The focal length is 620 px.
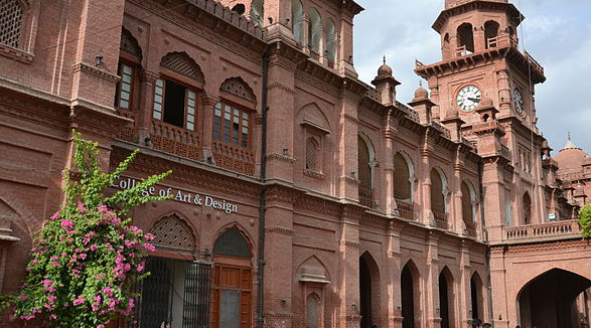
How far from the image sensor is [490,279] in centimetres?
3149

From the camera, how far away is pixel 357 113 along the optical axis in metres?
23.5

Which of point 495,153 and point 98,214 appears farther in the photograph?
point 495,153

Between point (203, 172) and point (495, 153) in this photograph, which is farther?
point (495, 153)

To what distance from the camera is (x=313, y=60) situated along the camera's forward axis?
818 inches

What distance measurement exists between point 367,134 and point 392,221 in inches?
140

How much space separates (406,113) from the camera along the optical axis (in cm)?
2614

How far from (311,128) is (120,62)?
280 inches

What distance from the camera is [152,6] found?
1660 centimetres

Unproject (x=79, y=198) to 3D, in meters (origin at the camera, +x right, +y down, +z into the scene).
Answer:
(-4.28, 0.69, 12.53)

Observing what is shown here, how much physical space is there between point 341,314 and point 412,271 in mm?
6705

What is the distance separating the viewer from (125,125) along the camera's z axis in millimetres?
14166

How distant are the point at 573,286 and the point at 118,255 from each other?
30.7m

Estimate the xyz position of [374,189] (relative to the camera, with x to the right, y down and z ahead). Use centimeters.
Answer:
(308, 101, 2415)

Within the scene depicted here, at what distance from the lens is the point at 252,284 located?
17519 mm

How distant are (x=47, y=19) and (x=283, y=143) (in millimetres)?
7795

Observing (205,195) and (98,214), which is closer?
(98,214)

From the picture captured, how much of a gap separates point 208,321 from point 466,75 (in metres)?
27.3

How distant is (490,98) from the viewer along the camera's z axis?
3602cm

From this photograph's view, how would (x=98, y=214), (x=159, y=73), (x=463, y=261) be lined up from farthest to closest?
(x=463, y=261), (x=159, y=73), (x=98, y=214)

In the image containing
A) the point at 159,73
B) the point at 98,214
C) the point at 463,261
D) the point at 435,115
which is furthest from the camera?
the point at 435,115

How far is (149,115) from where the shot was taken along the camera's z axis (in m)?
16.0

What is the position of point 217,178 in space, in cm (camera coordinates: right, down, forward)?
(-211, 40, 1704)
